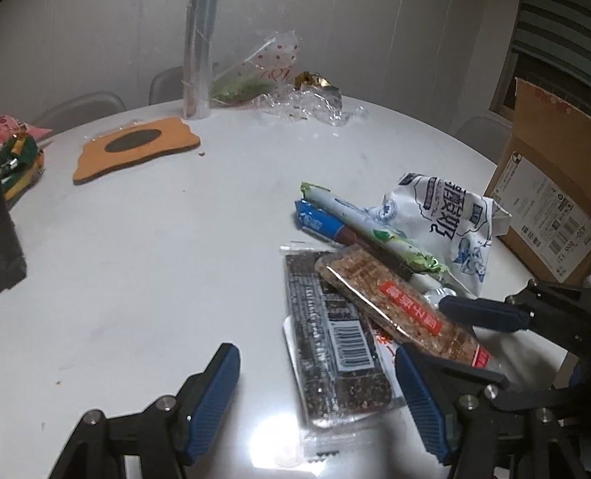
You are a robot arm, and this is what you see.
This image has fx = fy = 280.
Q: At which pixel can you see a red label, and how far away, in millimeters?
A: (413, 309), 149 mm
Q: round white table visible? Return a boolean.
A: true
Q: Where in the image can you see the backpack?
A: not visible
